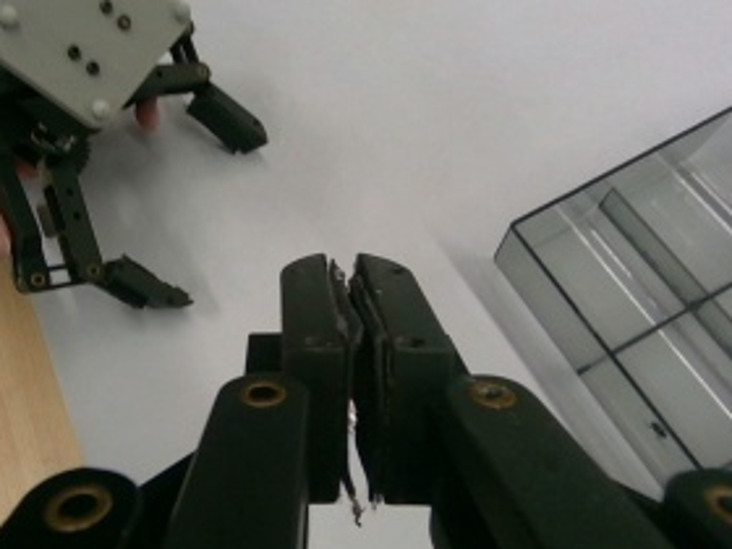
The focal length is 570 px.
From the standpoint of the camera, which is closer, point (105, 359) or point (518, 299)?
point (105, 359)

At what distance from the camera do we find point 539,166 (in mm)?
305

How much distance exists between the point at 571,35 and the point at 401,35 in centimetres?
9.6

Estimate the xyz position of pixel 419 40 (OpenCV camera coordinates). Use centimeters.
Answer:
(3.0, -13.5, 33.4)

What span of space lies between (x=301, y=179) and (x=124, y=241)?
97mm

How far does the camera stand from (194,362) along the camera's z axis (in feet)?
0.839

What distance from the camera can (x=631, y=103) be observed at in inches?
12.68

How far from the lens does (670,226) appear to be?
29.0 centimetres

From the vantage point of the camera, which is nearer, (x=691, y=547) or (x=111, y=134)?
(x=691, y=547)

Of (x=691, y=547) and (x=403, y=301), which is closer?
(x=691, y=547)

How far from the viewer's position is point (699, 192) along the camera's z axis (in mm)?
297

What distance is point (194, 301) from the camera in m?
0.267

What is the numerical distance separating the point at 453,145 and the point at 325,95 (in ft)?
0.249

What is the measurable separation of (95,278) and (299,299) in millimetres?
167

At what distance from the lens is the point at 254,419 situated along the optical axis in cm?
6.6

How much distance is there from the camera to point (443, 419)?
0.074 m

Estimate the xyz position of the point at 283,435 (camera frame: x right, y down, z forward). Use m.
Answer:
(-0.009, 0.018, 0.063)
